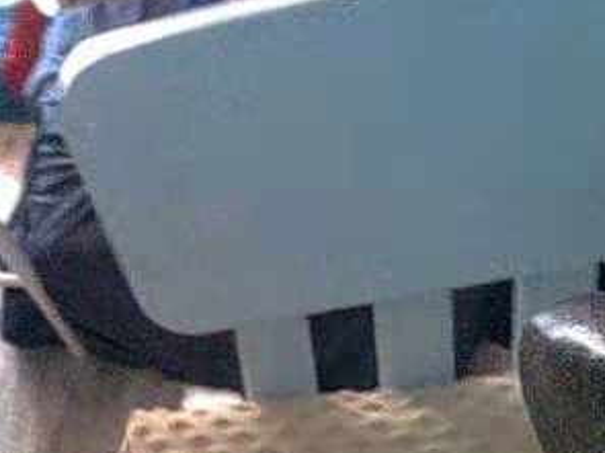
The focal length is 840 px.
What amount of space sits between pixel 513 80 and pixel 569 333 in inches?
14.95

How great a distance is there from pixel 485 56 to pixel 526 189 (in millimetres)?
84

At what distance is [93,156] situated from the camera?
0.434 m

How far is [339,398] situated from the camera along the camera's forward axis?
1.741 feet

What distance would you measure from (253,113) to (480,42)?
4.74 inches

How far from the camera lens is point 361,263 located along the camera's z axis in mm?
494

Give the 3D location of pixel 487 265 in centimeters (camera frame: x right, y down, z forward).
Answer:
(10.8, 2.5, 51.0)

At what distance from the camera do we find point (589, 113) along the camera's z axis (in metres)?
0.472

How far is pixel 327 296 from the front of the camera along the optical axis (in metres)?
0.503

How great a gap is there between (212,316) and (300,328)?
0.058 meters

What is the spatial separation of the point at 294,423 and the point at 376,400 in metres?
0.055

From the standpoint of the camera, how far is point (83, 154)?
1.418 feet

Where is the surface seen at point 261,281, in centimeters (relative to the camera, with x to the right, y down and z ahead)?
(-2.4, 3.4, 48.9)

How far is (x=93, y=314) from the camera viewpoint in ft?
3.139

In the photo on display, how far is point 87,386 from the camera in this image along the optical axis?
102.8 centimetres

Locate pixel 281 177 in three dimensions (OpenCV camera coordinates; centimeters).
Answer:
(-1.2, -2.5, 45.8)

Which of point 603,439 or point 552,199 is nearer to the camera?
point 603,439

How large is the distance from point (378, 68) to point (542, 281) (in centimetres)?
18.1

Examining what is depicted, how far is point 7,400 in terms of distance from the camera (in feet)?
3.345

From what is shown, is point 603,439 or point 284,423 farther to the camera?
point 284,423
